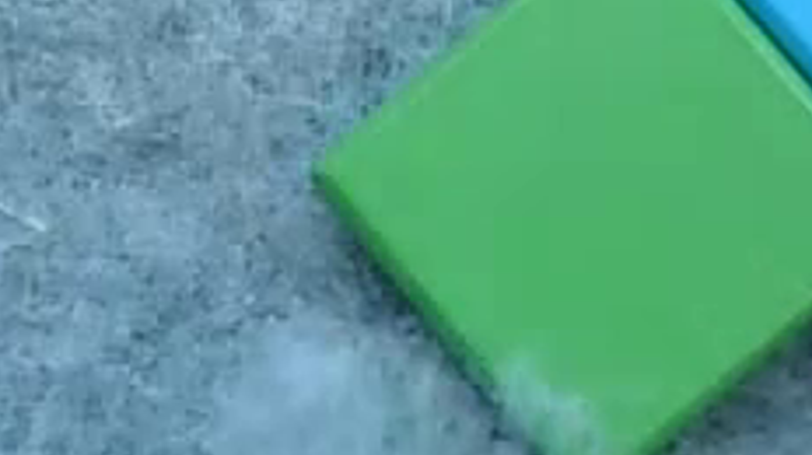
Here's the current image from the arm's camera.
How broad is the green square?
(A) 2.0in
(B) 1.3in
(B)
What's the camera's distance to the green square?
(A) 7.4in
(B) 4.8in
(B)
